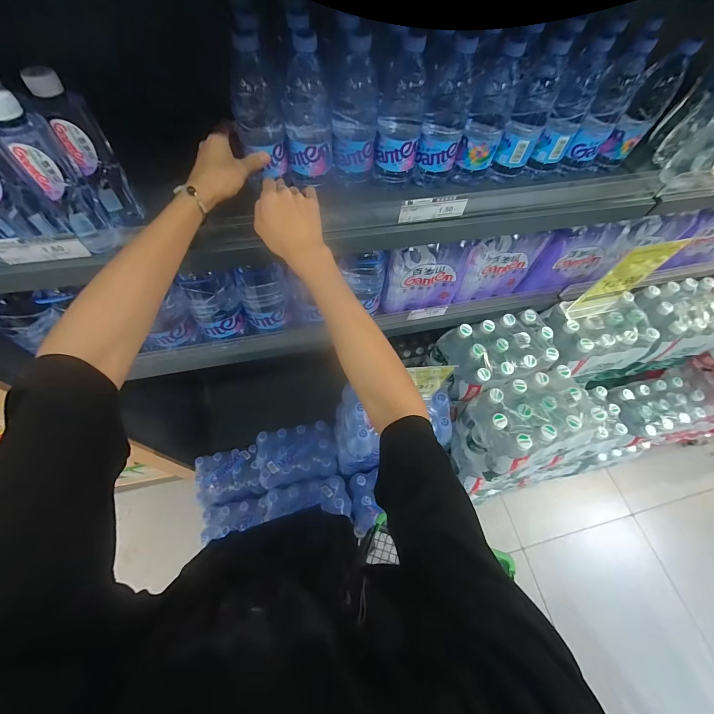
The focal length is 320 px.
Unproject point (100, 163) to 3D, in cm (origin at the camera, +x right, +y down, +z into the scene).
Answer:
(-32.9, -24.9, 41.5)

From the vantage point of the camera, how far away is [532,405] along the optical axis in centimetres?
72.2

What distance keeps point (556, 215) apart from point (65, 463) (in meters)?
0.807

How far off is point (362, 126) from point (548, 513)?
1728mm

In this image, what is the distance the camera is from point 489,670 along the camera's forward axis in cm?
20.3

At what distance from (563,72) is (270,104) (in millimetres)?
422

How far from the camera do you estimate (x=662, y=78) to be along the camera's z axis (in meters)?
0.504

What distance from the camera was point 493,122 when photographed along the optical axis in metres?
0.501

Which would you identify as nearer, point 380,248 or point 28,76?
point 28,76

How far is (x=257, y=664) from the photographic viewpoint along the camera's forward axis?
8.30 inches

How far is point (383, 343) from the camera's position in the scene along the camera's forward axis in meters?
0.418

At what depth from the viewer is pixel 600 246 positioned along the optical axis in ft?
2.393

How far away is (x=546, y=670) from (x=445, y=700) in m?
0.073

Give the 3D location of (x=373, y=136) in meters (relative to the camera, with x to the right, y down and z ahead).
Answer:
(0.025, -0.338, 0.496)

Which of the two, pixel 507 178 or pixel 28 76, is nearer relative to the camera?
pixel 28 76

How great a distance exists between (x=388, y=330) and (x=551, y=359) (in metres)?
0.393

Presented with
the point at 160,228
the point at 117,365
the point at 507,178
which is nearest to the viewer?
the point at 117,365

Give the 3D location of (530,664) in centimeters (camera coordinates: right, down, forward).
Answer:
(11.3, 20.0, 21.0)

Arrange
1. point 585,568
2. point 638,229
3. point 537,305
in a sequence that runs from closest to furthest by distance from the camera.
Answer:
point 638,229 → point 537,305 → point 585,568

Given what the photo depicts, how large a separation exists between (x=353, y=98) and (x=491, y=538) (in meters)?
1.767

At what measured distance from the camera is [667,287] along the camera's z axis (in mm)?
873

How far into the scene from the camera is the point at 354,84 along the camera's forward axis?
0.449 metres

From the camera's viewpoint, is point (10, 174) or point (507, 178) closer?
point (10, 174)
